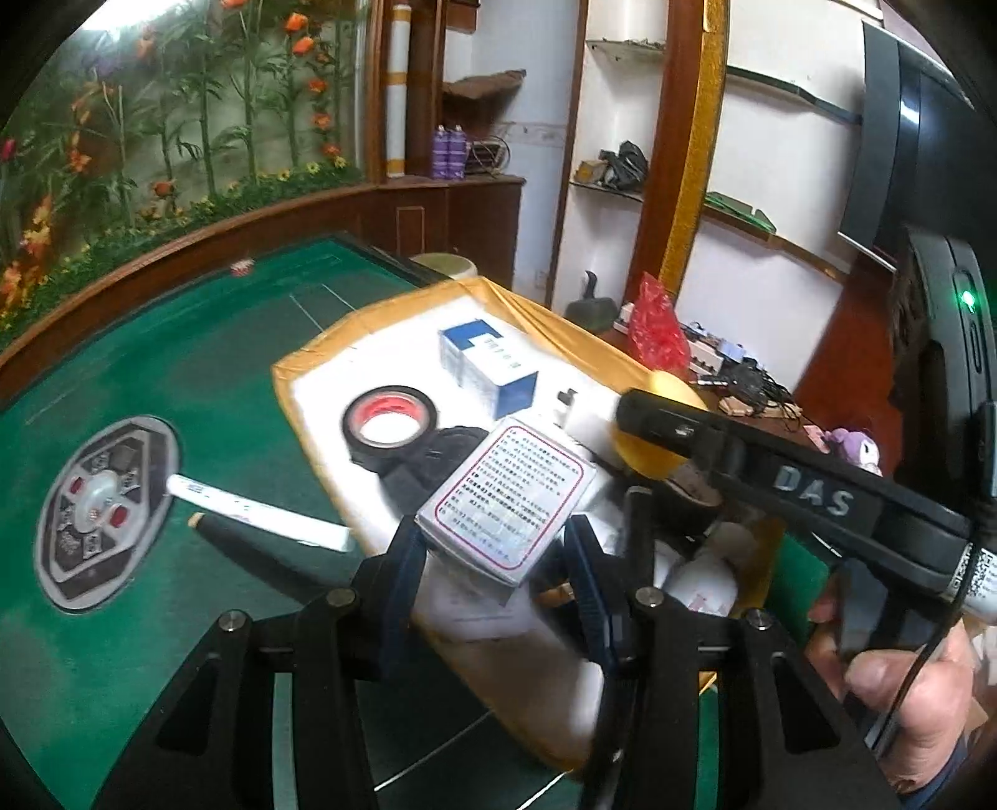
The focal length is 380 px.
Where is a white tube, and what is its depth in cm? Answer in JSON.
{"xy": [261, 516], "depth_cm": 18.3}
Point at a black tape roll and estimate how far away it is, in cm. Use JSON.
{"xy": [379, 457], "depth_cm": 20.7}
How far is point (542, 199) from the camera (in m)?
1.388
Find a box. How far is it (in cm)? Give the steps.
Location: (490, 364)
Endpoints: (453, 327), (530, 405)
Size in pixels = sqrt((530 - 453)**2 + (405 - 327)**2) = 110 px
Actual size ~ 7.7 cm
Distance from the camera = focal length * actual size / size in pixels = 380 * 7.7 / 110 = 26.6 cm
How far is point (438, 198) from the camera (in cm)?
122.7
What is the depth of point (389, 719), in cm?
12.7
